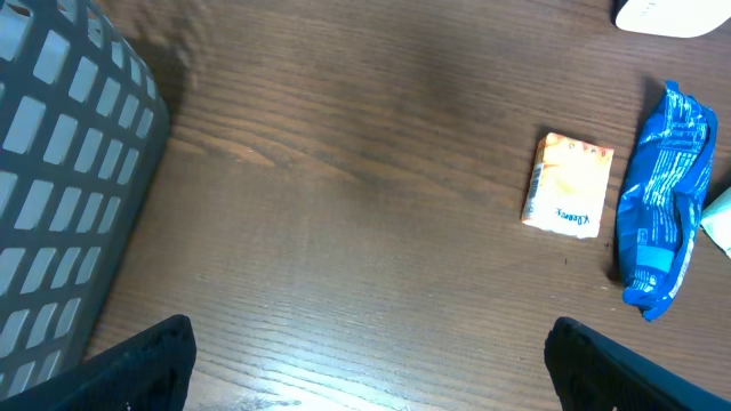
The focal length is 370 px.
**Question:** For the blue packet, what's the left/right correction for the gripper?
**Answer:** Right 24.5 cm.

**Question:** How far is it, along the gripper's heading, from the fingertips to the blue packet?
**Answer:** ~21.1 cm.

